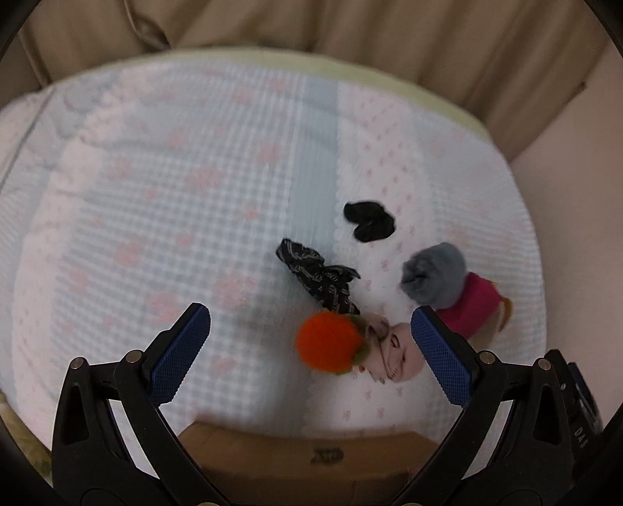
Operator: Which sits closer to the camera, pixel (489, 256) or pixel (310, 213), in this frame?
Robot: pixel (310, 213)
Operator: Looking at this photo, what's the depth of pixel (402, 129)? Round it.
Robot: 0.47 meters
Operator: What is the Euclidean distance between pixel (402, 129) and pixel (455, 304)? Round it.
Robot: 0.39 meters
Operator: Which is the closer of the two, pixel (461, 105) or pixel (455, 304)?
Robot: pixel (455, 304)
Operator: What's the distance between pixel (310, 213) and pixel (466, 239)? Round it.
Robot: 0.31 meters
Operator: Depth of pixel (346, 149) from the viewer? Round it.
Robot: 0.41 meters
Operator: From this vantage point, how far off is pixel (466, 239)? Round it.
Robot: 0.40 meters
